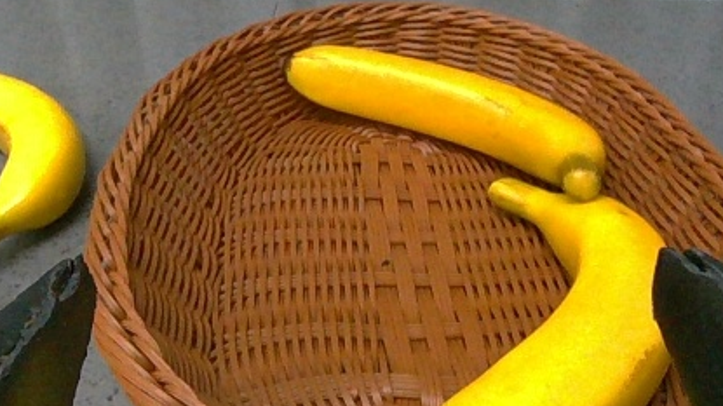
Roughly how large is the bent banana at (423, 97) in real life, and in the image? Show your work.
Real span ≈ 17.5 cm
Edges: (299, 52), (604, 163)
Span in the image = √((604 − 299)² + (163 − 52)²) = 325 px
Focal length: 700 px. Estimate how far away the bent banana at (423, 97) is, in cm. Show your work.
Distance = focal length × real span ÷ span in the image = 700 × 17.5 ÷ 325 = 37.7 cm
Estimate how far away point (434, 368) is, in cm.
26.6
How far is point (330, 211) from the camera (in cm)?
34.6
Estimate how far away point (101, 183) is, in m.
0.28
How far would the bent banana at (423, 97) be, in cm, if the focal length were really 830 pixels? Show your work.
Distance = focal length × real span ÷ span in the image = 830 × 17.5 ÷ 325 = 44.7 cm
